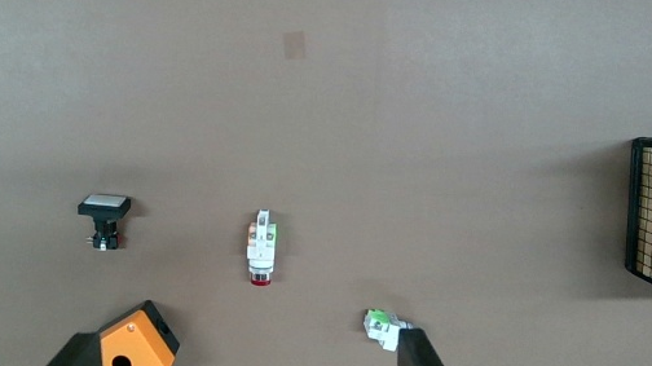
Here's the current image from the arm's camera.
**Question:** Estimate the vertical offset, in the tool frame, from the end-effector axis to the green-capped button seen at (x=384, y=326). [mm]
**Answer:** Down: 166 millimetres.

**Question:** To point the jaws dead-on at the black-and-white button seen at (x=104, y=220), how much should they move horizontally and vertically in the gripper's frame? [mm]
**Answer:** Left: 192 millimetres / down: 47 millimetres.

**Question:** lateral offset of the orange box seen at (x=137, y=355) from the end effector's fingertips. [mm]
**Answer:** Left: 148 millimetres.

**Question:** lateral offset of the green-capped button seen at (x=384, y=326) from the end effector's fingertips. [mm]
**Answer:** Right: 121 millimetres.

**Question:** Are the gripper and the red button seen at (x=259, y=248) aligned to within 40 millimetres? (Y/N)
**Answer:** N.

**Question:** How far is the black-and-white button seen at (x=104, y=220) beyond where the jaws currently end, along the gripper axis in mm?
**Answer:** Around 390 millimetres.

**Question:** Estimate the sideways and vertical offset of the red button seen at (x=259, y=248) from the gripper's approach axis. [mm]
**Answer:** Left: 18 millimetres / down: 76 millimetres.

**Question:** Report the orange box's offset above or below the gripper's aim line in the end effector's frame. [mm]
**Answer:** Down: 186 millimetres.

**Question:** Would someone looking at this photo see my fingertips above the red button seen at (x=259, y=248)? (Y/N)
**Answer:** N.

